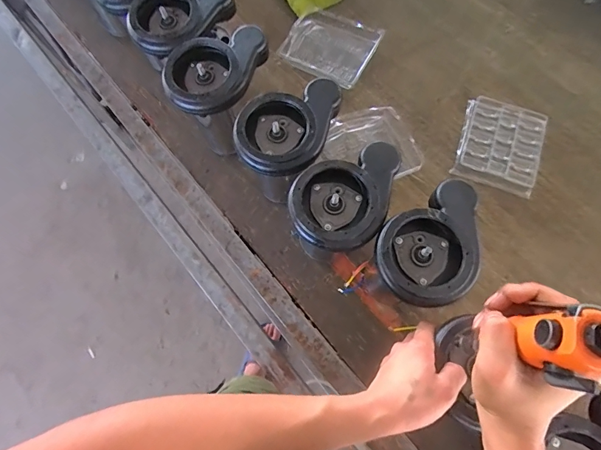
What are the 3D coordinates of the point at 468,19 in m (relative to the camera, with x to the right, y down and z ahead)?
(0.373, -0.457, 0.824)

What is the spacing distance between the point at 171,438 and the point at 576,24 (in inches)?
43.34

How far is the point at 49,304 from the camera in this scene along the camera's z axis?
1.41 m

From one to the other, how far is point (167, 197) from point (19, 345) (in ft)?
2.62

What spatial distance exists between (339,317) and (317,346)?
58mm

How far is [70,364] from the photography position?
1.42 metres

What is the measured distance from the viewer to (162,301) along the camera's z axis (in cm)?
139.5

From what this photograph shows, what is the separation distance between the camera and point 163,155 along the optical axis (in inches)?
27.22

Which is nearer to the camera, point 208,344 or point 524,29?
point 524,29

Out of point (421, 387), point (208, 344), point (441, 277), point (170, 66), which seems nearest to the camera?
point (421, 387)

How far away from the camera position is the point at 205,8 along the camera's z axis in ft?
1.94

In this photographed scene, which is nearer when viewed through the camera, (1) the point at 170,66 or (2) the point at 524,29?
(1) the point at 170,66

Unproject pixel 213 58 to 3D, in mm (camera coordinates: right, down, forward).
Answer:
(-136, -261, 582)

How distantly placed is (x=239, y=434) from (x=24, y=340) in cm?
154.3

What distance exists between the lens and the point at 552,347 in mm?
237

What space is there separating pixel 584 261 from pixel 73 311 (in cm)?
158.1

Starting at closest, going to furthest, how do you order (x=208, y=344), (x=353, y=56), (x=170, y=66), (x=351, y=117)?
(x=170, y=66) → (x=351, y=117) → (x=353, y=56) → (x=208, y=344)

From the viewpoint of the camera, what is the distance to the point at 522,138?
26.73 inches

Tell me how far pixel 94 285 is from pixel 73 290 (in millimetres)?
77

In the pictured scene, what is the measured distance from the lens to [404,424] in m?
0.34

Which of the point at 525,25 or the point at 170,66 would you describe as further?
the point at 525,25

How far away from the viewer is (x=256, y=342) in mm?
582

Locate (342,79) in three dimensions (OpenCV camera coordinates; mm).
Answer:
(84, -291, 746)
